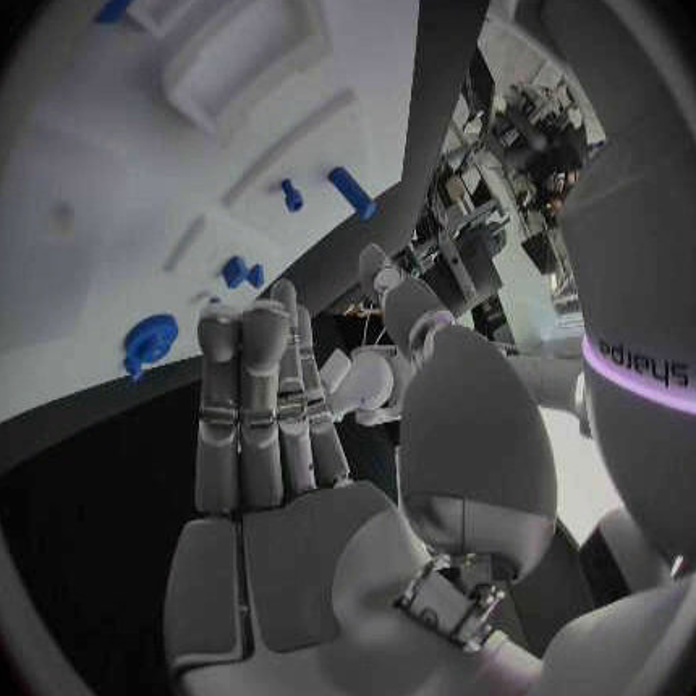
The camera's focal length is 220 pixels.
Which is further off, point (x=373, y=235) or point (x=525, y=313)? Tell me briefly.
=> Point (x=525, y=313).
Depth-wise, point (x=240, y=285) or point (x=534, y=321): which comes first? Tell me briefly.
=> Point (x=240, y=285).
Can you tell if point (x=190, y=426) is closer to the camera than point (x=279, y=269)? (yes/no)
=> No.
